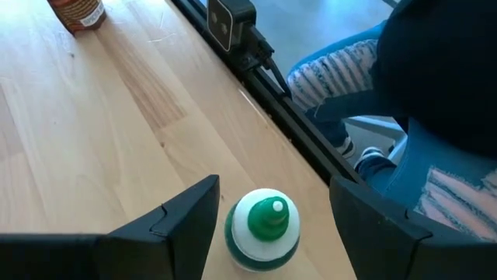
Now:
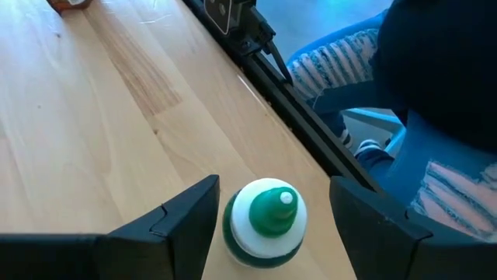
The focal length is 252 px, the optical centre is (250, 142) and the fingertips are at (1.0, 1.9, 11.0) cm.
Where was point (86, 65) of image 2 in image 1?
[98, 83]
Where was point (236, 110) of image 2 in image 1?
[238, 122]
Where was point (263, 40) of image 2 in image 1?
[263, 56]
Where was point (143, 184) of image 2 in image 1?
[150, 194]
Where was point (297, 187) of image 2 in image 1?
[292, 196]
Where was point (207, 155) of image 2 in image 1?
[211, 166]
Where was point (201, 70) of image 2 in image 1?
[205, 85]
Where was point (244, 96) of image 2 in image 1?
[245, 109]
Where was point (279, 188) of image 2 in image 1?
[273, 198]
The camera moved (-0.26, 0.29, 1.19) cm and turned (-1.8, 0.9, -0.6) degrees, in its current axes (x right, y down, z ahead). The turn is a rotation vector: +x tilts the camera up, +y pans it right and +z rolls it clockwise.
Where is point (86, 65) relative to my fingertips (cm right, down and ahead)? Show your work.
Match in image 1: (98, 83)
Lens distortion: small
Corrected for the turn = (98, 83) rotated by (1.8, -0.9, 0.6) degrees = (92, 72)
Shift in y = 72 - 65 = 7 px, too small to triangulate
Depth by eye ≈ 22.5 cm
Right of the camera ≈ -14.9 cm
Down from the camera ≈ -6.9 cm
Offset = (right, down, depth) - fingertips = (-14.9, -6.9, 22.5) - (1.0, 1.9, 11.0) = (-15.9, -8.8, 11.5) cm
Between the fingers? no
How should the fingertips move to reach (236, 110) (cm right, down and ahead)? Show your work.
Match in image 1: (238, 122)
Lens distortion: small
Corrected for the turn = (238, 122) rotated by (1.8, -0.9, 0.6) degrees = (234, 114)
Shift in y = 114 - 110 = 4 px, too small to triangulate
Depth by eye ≈ 21.9 cm
Right of the camera = (x - centre x) × depth / focal length = (236 - 250) × 21.9 / 252 = -1.2 cm
Down from the camera = (y - centre y) × depth / focal length = (110 - 142) × 21.9 / 252 = -2.8 cm
Offset = (right, down, depth) - fingertips = (-1.2, -2.8, 21.9) - (1.0, 1.9, 11.0) = (-2.2, -4.7, 10.9) cm
Between the fingers? no
